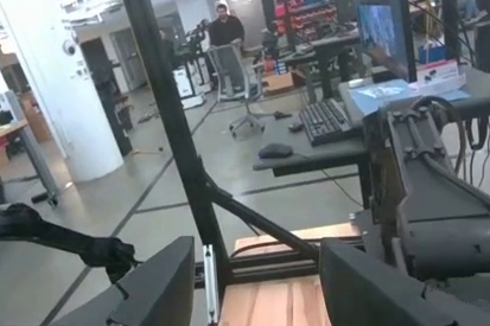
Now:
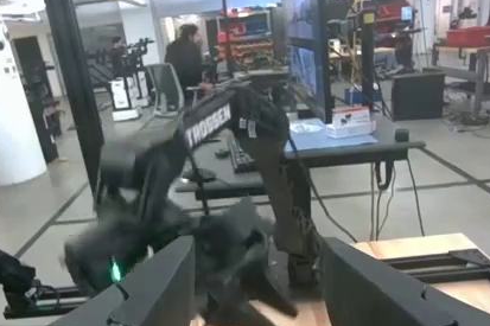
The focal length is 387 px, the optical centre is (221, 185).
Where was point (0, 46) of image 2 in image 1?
[71, 51]
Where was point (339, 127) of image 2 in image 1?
[423, 85]
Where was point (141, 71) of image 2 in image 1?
[201, 57]
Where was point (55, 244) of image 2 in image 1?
[139, 232]
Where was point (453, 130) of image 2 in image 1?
out of view
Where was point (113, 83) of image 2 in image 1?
[176, 73]
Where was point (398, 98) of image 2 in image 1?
[482, 50]
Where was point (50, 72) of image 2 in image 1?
[116, 70]
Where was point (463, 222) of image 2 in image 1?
out of view
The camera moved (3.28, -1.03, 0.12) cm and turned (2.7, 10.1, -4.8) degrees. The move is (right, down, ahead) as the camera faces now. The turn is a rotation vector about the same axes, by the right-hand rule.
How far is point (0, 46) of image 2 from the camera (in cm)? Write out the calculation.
Same point in image 1: (71, 51)
Lens distortion: small
Corrected for the turn = (71, 51) rotated by (-2.7, -10.1, 4.8) degrees = (2, 45)
Disparity in x = 2 - 0 = 2 px, too small to triangulate
Depth: about 379.1 cm
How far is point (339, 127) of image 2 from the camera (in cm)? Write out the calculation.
Same point in image 1: (423, 85)
Lens distortion: small
Corrected for the turn = (423, 85) rotated by (-2.7, -10.1, 4.8) degrees = (347, 124)
Disparity in x = 347 - 339 = 8 px, too small to triangulate
Depth: about 126.5 cm
